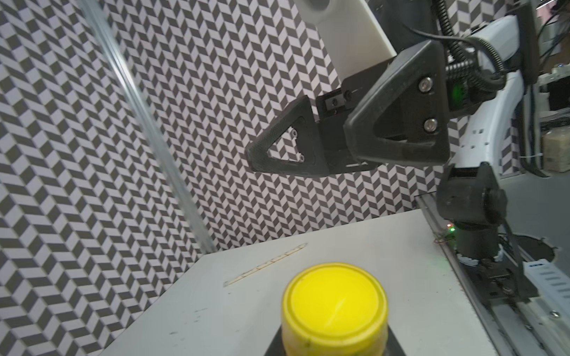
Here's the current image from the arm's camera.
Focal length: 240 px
Going straight from the jar seen at (335,334) to the surface at (284,219) covers 28.3 inches.
In the real scene, the surface at (362,79) and the surface at (116,21) are separated by 32.0 inches, point to point.
From the camera's viewpoint, the farther of the jar seen at (335,334) and the surface at (562,145) is the surface at (562,145).
